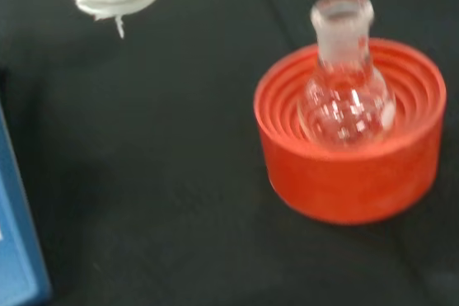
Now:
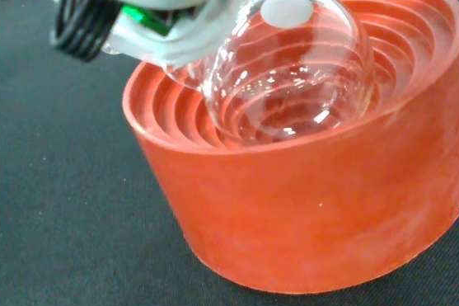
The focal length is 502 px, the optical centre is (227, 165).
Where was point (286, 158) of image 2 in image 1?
[358, 163]
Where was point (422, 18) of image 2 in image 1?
[423, 83]
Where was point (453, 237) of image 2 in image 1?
[427, 197]
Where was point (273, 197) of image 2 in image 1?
[347, 179]
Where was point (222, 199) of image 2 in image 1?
[319, 177]
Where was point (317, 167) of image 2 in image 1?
[371, 167]
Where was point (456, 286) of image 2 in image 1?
[426, 222]
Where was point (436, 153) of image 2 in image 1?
[424, 159]
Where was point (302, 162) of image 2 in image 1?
[365, 165]
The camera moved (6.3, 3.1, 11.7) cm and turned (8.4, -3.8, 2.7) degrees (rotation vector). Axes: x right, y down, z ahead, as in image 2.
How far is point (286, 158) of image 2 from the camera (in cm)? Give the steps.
In image 1: (358, 163)
Lens distortion: small
Corrected for the turn = (358, 163) rotated by (-8.4, 3.8, -2.7) degrees = (397, 231)
Shift in x = 397 - 286 = 111 px
Pixels from centre = 397 - 227 = 170 px
Depth = (focal length * move right - pixels from centre * move ahead) / shift = (502 * 6.3 - 170 * 11.7) / 111 = (3162.6 - 1989) / 111 = 1173.6 / 111 = 10.6 cm
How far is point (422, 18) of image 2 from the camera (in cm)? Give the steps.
In image 1: (423, 83)
Lens distortion: small
Corrected for the turn = (423, 83) rotated by (-8.4, 3.8, -2.7) degrees = (457, 146)
Shift in y = 146 - 18 = 128 px
Pixels from centre = 146 - 165 = -19 px
Depth = (focal length * move down - pixels from centre * move ahead) / shift = (502 * 3.1 - (-19) * 11.7) / 128 = (1556.2 - (-222.3)) / 128 = 1778.5 / 128 = 13.9 cm
